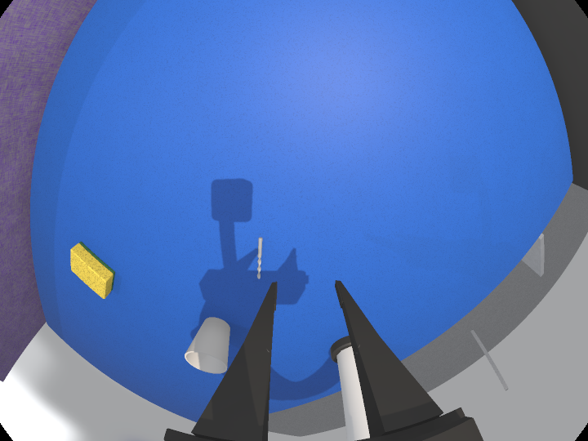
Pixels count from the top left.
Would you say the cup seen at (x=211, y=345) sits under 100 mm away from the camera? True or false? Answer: false
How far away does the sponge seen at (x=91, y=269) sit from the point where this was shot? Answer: It's 275 mm away.
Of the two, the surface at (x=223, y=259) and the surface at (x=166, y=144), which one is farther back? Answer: Probably the surface at (x=223, y=259).
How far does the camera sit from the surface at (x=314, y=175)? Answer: It's 250 mm away.
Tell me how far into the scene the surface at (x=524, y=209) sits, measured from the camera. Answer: Close to 264 mm.
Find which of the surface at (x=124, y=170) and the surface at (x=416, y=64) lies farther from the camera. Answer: The more distant is the surface at (x=124, y=170).
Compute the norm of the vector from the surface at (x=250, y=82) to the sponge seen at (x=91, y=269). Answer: Just about 401 mm.
